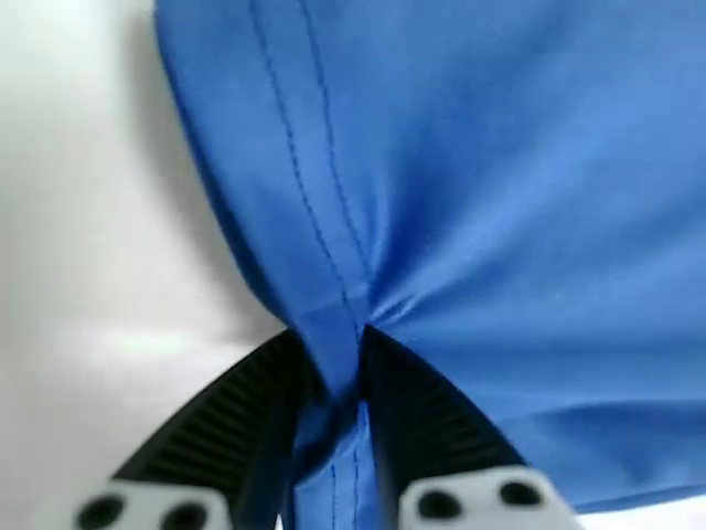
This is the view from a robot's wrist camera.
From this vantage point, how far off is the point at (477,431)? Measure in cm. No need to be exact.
Somewhere near 9 centimeters.
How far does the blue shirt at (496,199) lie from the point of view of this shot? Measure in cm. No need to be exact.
12 centimeters, roughly.
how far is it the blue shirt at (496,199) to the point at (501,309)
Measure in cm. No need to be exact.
Straight line: 3 centimeters.
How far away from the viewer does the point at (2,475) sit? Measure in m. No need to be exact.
0.17 meters.
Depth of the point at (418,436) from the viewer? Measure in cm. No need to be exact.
The point at (418,436) sits about 9 centimeters away.
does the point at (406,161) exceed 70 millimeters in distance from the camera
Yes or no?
yes
